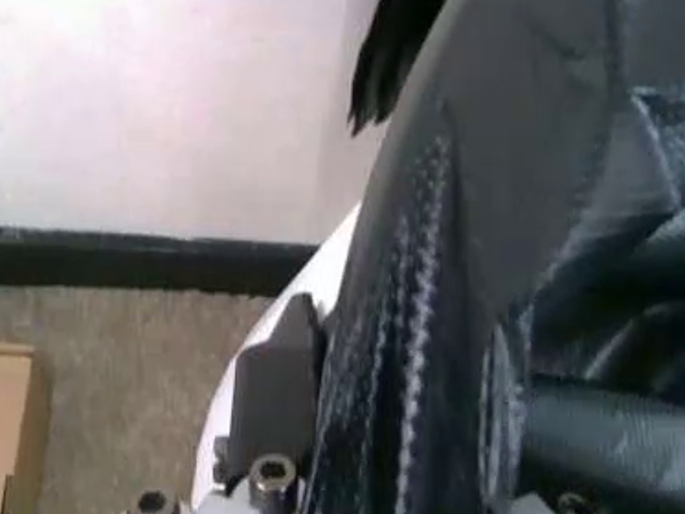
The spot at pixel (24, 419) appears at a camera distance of 37.0 cm.
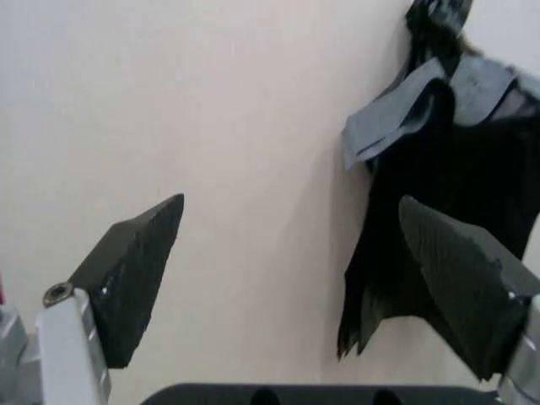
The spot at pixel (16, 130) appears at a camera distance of 33.1 cm.
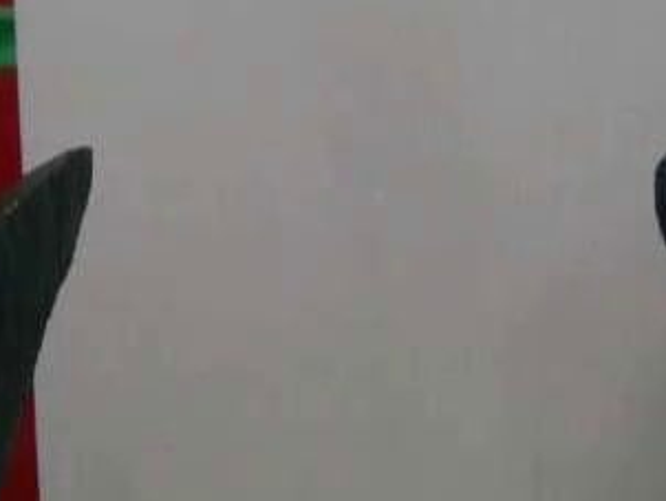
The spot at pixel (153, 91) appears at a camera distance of 43.4 cm.
